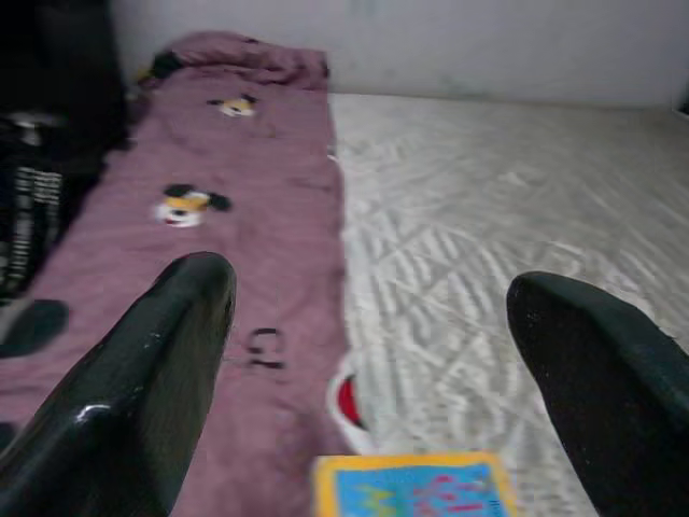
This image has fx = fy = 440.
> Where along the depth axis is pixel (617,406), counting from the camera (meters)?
Roughly 0.066 m from the viewpoint.
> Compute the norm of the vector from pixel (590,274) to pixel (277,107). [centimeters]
~81.2 cm
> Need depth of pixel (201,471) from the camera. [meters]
I'd estimate 0.363 m.
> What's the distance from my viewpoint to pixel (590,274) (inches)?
Looks like 28.7 in.
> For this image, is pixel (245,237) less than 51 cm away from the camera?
No.
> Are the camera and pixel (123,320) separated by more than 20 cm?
No.
